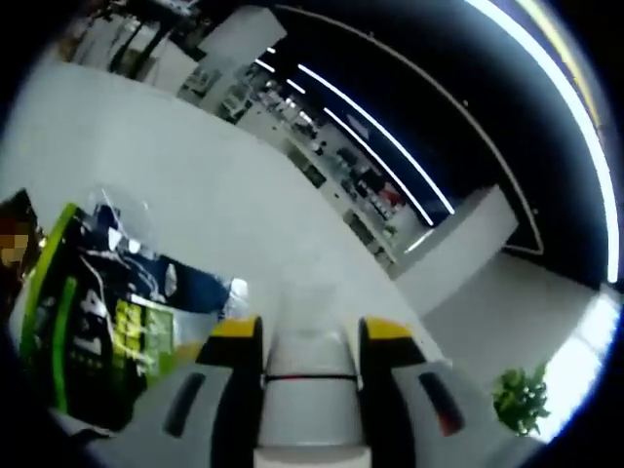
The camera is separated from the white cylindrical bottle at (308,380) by 6.7 centimetres.
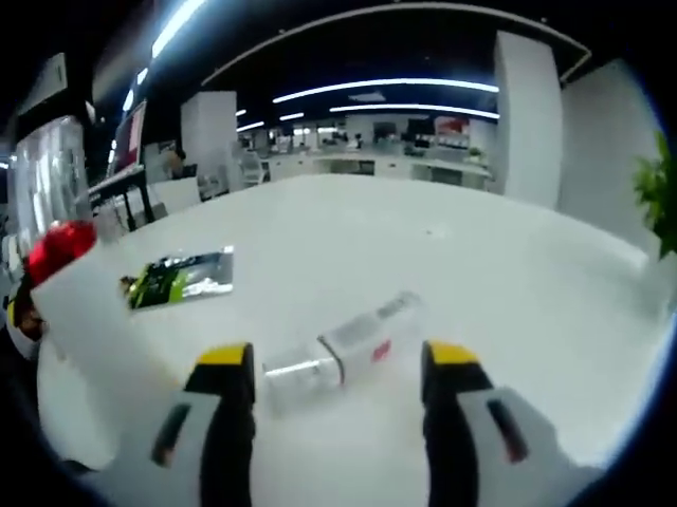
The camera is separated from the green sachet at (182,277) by 24.7 centimetres.
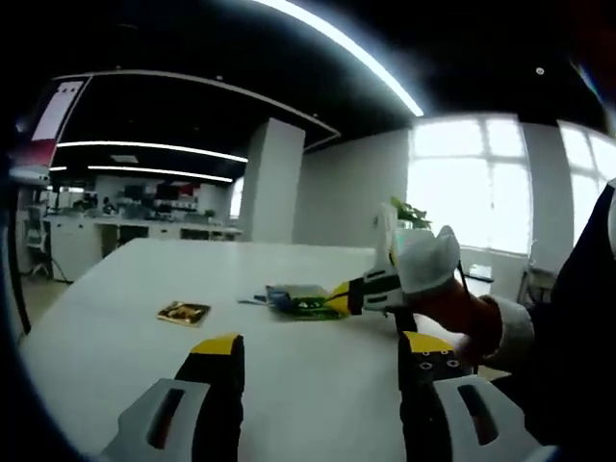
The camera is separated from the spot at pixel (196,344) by 16.6 centimetres.
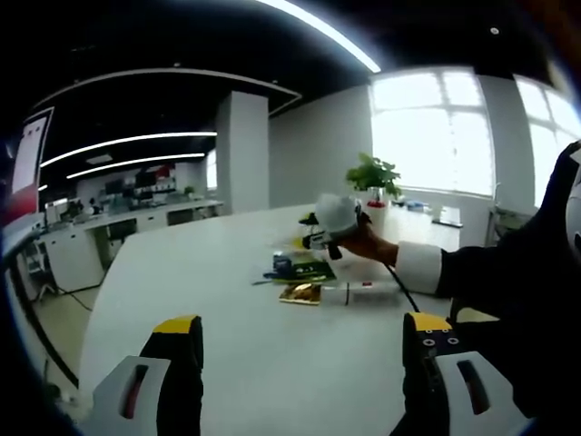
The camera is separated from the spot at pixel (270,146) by 399.6 centimetres.
